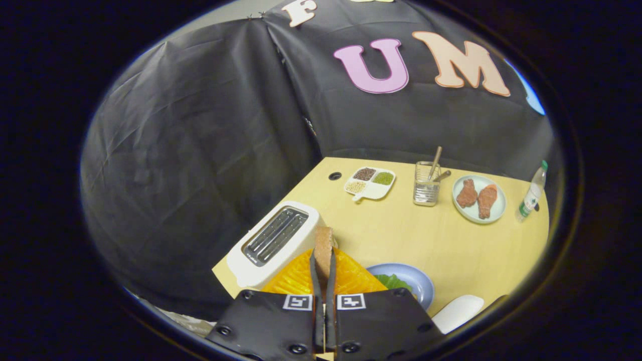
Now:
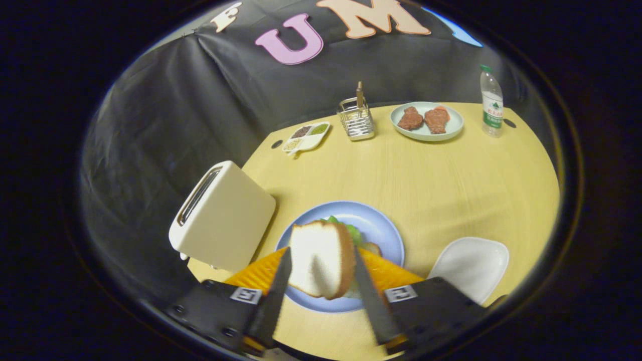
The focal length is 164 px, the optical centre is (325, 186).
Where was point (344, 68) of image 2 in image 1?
[420, 115]
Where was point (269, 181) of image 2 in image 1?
[328, 219]
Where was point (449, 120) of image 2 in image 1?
[495, 202]
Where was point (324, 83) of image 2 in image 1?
[396, 124]
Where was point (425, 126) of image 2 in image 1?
[476, 205]
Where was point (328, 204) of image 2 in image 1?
[393, 264]
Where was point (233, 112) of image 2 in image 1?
[294, 123]
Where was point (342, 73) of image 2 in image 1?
[416, 120]
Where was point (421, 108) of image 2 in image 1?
[477, 182]
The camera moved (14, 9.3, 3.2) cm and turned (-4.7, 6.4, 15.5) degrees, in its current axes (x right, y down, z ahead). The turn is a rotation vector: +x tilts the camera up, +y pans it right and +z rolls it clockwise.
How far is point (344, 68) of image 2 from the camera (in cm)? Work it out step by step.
In image 1: (420, 115)
Lens distortion: too large to triangulate
Depth by eye ~ 48.7 cm
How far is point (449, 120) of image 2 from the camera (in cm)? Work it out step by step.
In image 1: (495, 202)
Lens distortion: too large to triangulate
Depth by eye ~ 30.8 cm
